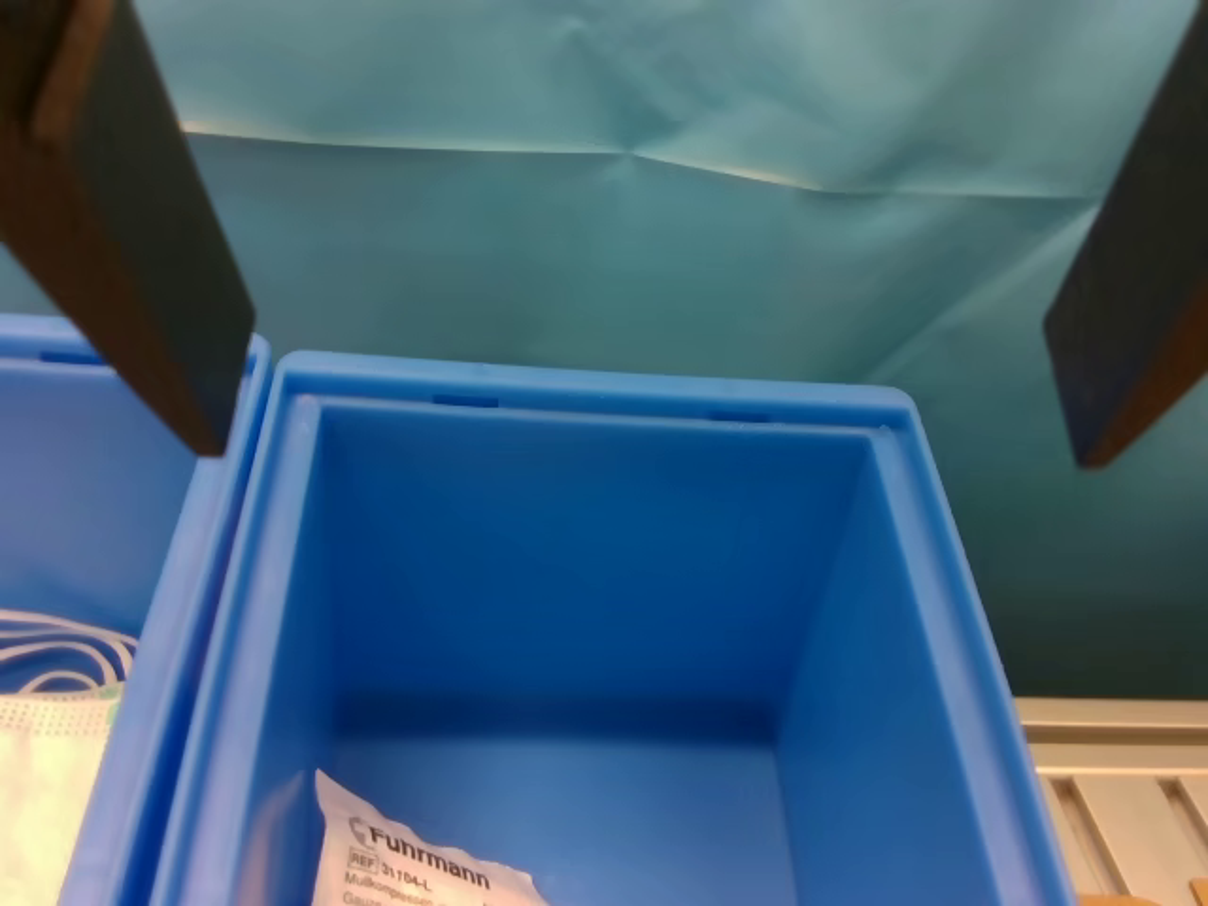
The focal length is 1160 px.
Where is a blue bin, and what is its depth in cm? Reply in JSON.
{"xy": [638, 637], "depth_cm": 33.4}
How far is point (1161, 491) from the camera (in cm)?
51.4
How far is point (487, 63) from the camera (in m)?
0.366
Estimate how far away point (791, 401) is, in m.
0.272
